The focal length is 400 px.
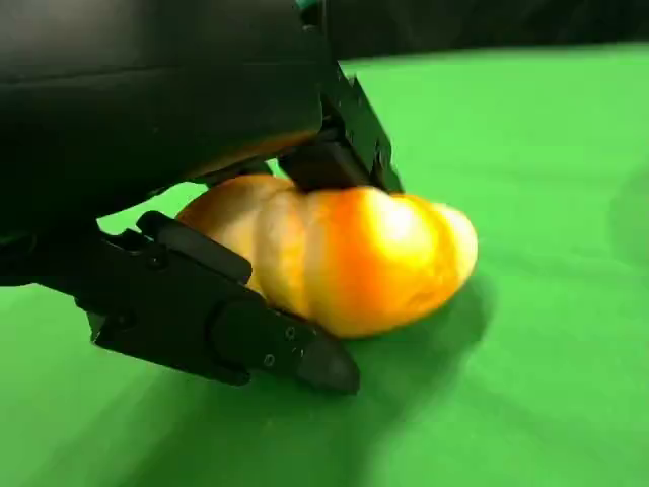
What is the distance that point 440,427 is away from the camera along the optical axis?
100 millimetres

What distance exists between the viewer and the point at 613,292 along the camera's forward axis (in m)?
0.118

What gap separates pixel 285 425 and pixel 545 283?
0.091 metres

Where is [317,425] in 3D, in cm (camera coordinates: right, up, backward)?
(-0.3, -5.0, -11.0)

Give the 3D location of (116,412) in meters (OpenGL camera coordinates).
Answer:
(-0.070, -0.055, -0.130)

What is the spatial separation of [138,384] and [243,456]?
0.177 ft

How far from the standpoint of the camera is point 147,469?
0.361ft

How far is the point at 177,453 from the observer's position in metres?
0.113

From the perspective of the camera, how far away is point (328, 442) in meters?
0.105

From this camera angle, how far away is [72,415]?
0.133m

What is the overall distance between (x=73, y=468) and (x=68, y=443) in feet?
0.036

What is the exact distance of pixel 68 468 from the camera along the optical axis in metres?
0.116

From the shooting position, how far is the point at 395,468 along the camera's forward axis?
9.5 centimetres
